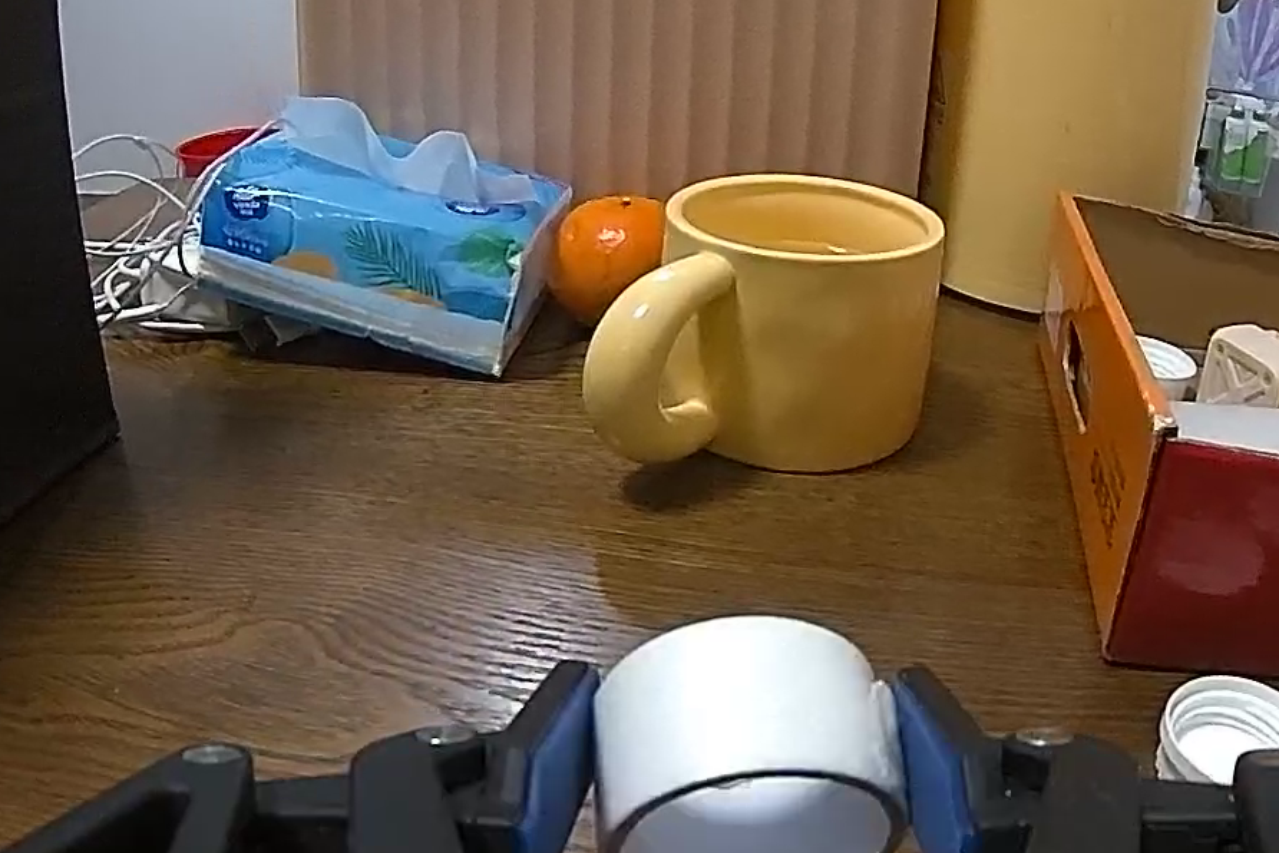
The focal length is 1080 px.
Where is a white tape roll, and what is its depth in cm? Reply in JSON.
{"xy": [749, 767], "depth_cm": 12.1}
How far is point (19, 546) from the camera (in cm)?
28.0
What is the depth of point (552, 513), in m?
0.322
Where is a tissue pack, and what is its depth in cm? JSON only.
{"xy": [422, 248], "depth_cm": 37.4}
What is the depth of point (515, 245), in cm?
38.0
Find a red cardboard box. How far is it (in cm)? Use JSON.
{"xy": [1226, 559], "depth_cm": 25.0}
